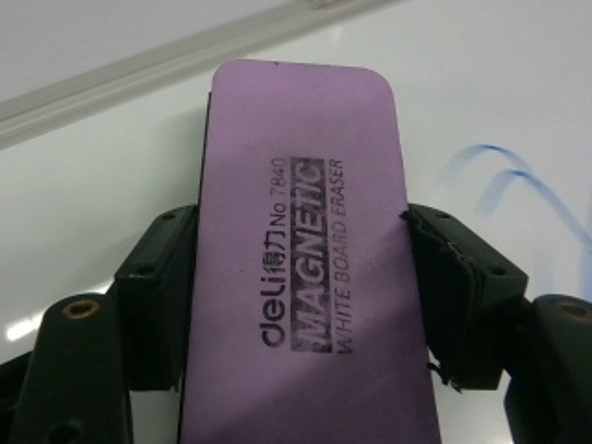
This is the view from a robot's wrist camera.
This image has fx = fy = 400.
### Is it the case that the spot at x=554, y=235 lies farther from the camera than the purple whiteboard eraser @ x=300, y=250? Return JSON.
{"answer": true}

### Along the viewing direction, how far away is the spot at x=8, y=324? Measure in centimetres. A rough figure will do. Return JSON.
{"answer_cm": 10}

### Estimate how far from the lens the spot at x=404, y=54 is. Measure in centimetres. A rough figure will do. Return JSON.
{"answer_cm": 16}

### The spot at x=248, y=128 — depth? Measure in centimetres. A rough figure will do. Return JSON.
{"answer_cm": 9}

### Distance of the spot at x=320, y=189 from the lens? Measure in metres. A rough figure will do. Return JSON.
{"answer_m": 0.09}

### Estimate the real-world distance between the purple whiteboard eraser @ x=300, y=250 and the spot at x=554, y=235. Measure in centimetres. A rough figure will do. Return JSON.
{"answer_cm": 10}

